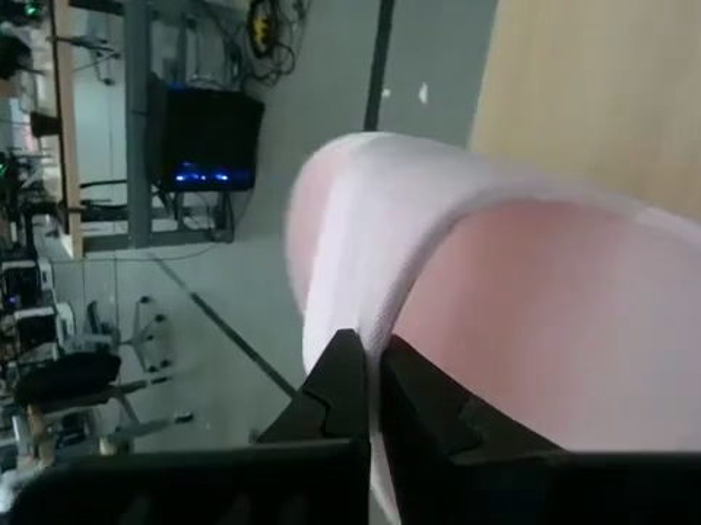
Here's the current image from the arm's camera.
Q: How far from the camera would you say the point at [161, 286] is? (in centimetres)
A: 356.8 centimetres
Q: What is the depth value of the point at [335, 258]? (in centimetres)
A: 12.4 centimetres
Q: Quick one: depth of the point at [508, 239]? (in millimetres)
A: 156 millimetres
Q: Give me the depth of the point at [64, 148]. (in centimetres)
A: 202.6 centimetres
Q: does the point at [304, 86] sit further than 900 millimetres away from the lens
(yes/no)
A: yes
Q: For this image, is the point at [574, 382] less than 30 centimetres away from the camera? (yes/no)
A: yes
